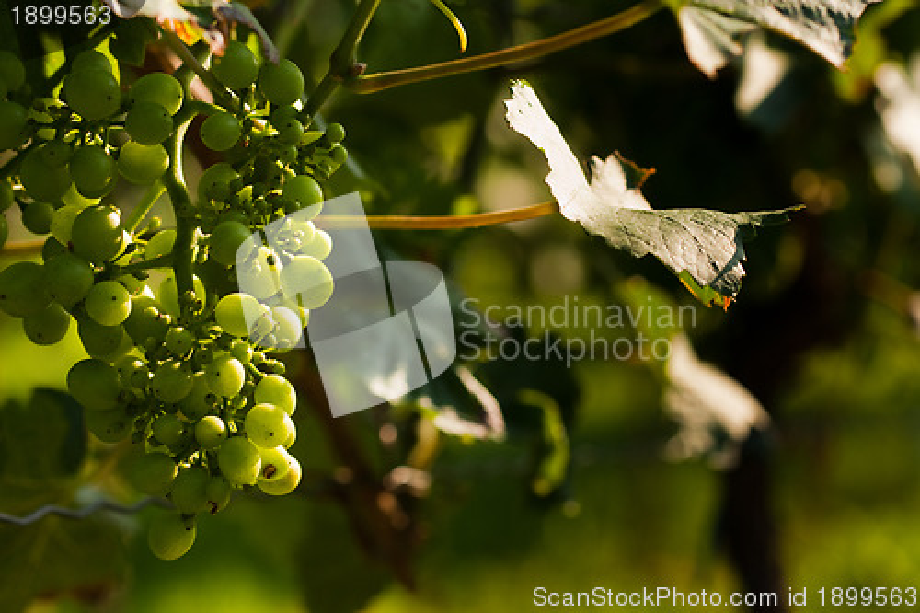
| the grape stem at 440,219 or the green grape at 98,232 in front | The green grape |
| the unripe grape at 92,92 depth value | 11.6 inches |
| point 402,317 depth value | 17.5 inches |
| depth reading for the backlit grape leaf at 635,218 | 13.0 inches |
